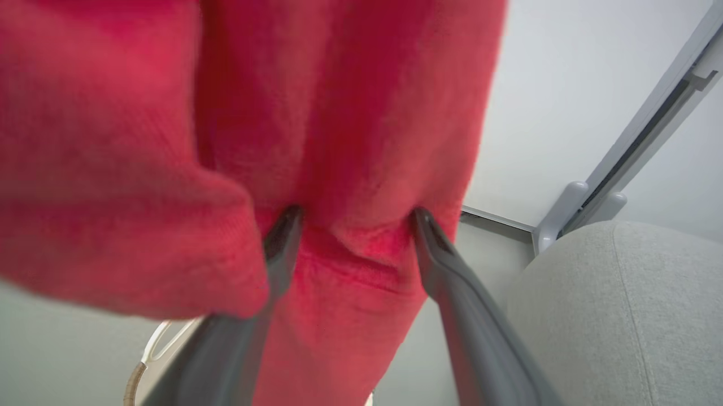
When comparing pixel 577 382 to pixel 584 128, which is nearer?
pixel 577 382

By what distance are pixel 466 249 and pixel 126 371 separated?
2.507 feet

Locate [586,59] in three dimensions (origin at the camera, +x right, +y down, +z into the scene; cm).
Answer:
(39.2, -24.6, 45.6)

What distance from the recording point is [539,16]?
17.56 inches

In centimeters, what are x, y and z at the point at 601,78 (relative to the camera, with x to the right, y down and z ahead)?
(42.6, -21.7, 46.3)

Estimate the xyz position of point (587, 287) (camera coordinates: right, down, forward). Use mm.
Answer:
(267, 100, 313)

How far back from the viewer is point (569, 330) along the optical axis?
0.30 m

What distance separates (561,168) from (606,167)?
0.08 meters

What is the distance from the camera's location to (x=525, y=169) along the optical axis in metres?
0.62

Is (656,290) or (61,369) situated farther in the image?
(61,369)

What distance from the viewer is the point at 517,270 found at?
697mm

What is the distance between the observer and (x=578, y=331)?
288mm

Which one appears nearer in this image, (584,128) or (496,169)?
(584,128)

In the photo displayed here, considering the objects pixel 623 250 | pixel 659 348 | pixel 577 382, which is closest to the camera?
pixel 659 348

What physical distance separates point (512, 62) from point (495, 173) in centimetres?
24.6

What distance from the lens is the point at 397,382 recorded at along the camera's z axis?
49.1 cm

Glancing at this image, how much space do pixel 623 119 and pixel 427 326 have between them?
54.5cm

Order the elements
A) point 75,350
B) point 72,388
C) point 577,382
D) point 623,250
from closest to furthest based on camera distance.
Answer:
point 577,382
point 623,250
point 72,388
point 75,350

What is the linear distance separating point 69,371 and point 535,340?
752mm

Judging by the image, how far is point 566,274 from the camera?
355 mm

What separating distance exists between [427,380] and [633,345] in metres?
0.35

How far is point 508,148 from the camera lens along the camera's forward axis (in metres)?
0.60

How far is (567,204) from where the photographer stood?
2.048 feet
